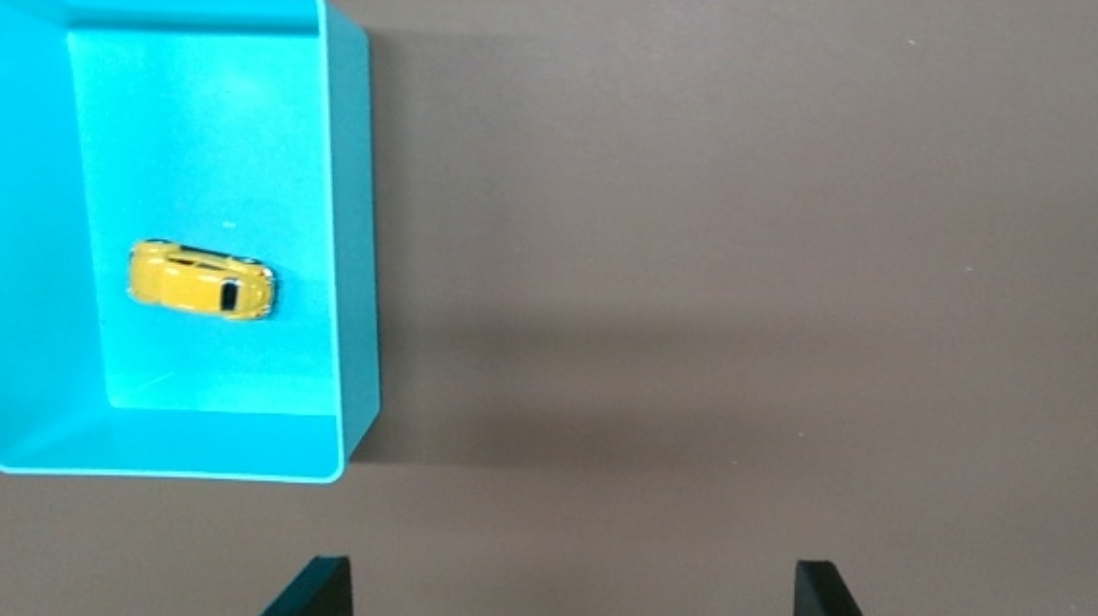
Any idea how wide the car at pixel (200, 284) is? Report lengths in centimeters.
Around 5 centimeters, I'd say.

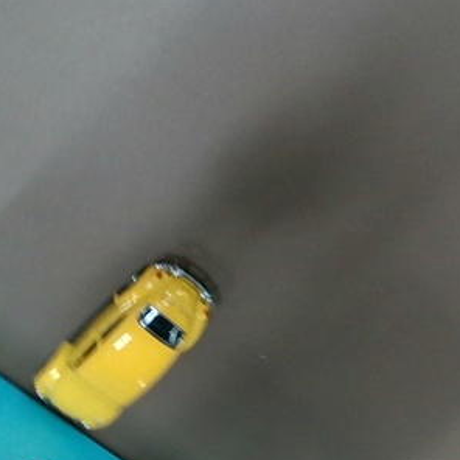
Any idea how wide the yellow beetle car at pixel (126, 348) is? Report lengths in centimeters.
Around 5 centimeters, I'd say.

